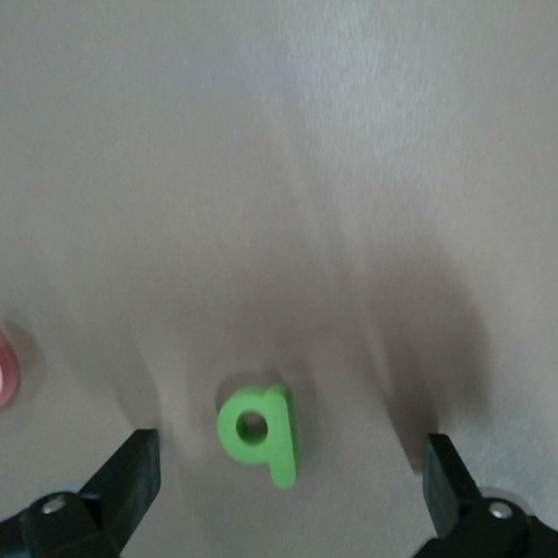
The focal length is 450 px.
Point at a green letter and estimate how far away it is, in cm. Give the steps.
Pixel: (274, 448)
Edges: (221, 441), (296, 435)
Apparent span = sqrt((296 - 221)^2 + (441 - 435)^2) = 75 px
Physical span ≈ 2.5 cm
Distance from the camera = focal length * physical span / apparent span = 450 * 2.5 / 75 = 15.0 cm
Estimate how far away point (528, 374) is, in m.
0.142
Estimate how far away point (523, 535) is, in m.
0.098
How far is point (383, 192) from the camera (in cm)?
14.0
